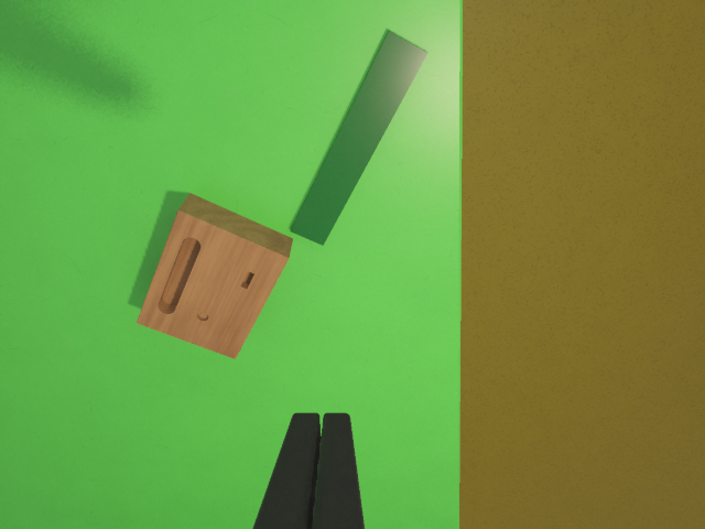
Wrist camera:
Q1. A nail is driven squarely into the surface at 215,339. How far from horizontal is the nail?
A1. approximately 90 deg

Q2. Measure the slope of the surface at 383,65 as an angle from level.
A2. approximately 0 deg

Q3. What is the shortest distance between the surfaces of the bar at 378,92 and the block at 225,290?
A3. approximately 0.6 cm

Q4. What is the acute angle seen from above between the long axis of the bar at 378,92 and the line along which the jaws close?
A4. approximately 62 deg

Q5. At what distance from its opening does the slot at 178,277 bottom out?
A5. approximately 1.0 cm

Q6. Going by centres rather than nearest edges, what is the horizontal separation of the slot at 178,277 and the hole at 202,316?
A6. approximately 3.4 cm

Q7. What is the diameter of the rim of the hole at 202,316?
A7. approximately 0.8 cm

